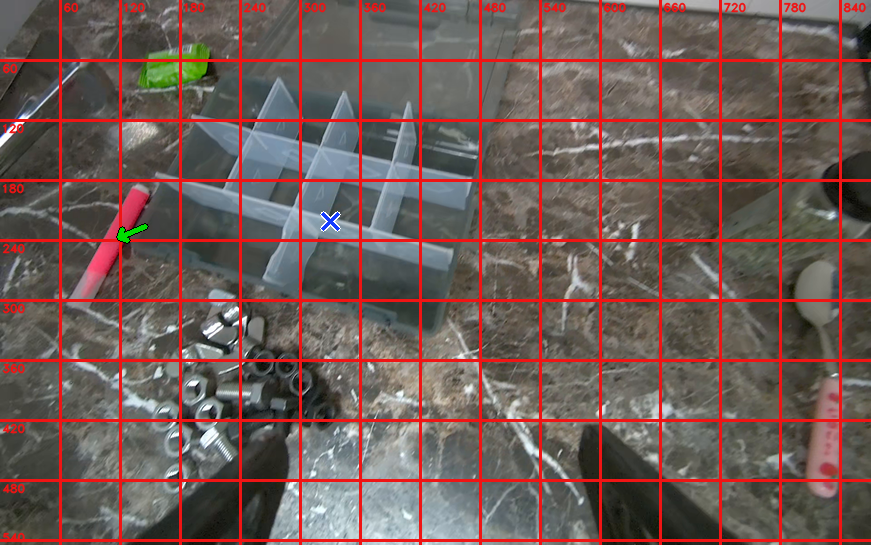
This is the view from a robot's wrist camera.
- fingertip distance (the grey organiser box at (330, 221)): 0.211 meters
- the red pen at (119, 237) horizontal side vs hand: Left
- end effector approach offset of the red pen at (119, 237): 0.253 meters
